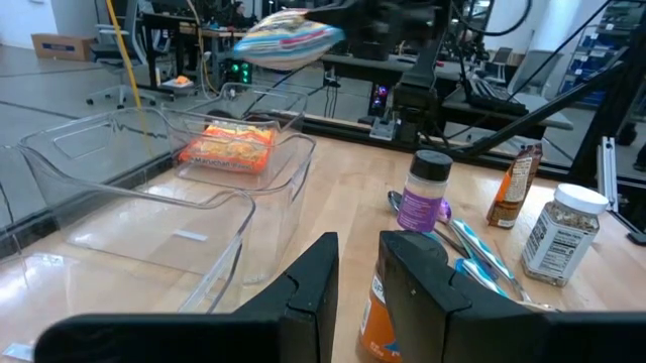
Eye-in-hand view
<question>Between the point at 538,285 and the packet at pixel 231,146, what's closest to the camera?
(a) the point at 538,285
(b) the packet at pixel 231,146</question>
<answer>(a) the point at 538,285</answer>
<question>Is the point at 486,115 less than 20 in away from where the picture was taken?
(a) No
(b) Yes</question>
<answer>(a) No</answer>
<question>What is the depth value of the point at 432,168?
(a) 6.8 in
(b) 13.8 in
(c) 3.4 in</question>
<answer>(b) 13.8 in</answer>
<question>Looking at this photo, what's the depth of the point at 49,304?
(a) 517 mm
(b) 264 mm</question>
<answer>(b) 264 mm</answer>
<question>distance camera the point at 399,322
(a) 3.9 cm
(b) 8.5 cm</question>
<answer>(b) 8.5 cm</answer>
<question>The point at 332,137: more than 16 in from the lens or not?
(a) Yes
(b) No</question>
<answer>(a) Yes</answer>
